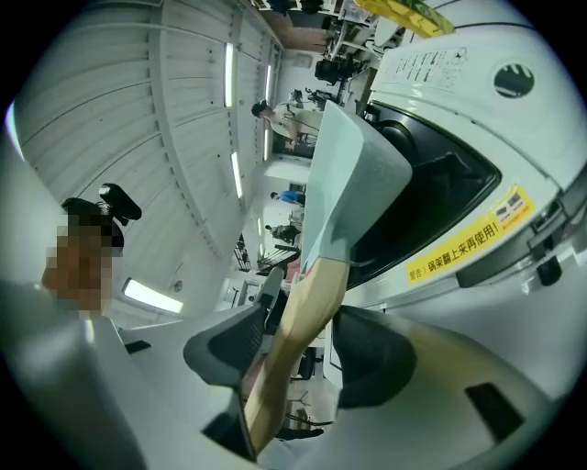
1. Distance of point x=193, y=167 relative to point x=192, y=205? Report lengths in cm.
76.6 centimeters
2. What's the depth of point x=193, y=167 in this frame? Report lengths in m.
2.221 meters
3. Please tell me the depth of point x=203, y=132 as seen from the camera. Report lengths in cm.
212.7 centimeters
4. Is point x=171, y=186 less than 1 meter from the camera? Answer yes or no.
No
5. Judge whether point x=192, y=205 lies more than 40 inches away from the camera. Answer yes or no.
Yes
